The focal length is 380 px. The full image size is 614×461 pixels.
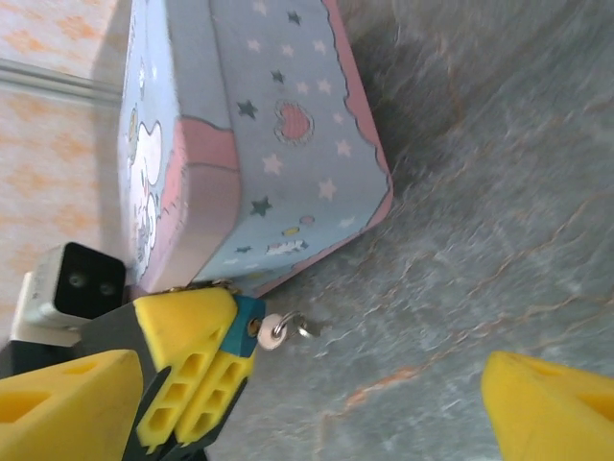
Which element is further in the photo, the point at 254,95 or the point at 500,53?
the point at 500,53

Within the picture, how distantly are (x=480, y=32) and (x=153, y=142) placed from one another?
0.129 meters

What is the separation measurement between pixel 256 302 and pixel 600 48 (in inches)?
5.88

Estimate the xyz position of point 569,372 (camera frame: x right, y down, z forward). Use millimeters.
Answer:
(54, 30, 78)

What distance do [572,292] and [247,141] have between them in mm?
114

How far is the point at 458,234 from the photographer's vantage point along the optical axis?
15.1cm

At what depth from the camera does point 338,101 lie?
135mm

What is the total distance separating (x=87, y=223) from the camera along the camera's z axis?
0.682 m

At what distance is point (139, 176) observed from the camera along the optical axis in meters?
0.162

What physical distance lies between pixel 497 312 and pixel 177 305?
125mm

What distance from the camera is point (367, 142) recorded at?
13.6 cm

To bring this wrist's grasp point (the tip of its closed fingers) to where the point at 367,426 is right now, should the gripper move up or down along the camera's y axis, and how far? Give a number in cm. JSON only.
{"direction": "down", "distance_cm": 6.5}

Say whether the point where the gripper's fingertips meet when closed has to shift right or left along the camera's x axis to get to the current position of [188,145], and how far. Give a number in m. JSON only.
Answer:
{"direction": "left", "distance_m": 0.033}

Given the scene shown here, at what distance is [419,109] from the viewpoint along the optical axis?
0.538ft

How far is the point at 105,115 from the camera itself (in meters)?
0.600

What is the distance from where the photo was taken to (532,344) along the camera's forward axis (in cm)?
13.0

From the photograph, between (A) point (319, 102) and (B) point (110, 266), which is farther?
(B) point (110, 266)

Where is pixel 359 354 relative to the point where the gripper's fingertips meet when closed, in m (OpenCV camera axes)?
(0.024, 0.030, 0.097)

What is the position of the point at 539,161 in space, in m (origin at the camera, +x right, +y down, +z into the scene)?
(0.079, -0.023, 0.129)

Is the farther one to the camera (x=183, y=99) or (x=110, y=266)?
(x=110, y=266)

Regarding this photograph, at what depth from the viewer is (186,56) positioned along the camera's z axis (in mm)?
108

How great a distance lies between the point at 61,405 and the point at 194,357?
3.31 inches

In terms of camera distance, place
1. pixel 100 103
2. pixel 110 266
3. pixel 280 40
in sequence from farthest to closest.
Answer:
pixel 100 103
pixel 110 266
pixel 280 40

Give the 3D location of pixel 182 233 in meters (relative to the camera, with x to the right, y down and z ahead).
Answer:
(-0.036, 0.002, 0.106)

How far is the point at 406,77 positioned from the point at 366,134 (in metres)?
0.053

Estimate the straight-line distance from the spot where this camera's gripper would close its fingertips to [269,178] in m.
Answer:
0.054

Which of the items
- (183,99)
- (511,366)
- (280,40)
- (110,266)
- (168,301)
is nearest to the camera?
(511,366)
